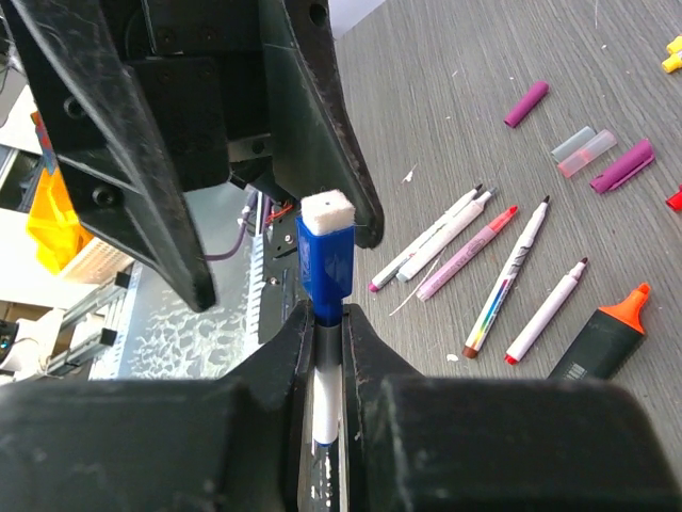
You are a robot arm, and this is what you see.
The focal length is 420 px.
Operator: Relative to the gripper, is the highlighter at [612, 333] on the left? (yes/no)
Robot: no
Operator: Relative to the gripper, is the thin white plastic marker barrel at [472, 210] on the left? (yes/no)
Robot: no
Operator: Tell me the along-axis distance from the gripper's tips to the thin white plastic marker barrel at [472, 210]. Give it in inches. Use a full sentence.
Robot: For the fingertips to be even with the thin white plastic marker barrel at [472, 210], the arm must advance 6.8 inches.
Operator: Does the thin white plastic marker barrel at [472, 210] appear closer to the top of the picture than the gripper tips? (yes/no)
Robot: Yes.
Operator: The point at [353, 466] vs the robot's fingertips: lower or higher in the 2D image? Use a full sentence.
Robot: In the 2D image, the point at [353, 466] appears lower than the robot's fingertips.
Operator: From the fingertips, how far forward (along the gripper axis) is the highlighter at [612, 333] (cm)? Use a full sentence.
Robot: The fingertips would draw level with the highlighter at [612, 333] after a forward move of 4.1 centimeters.
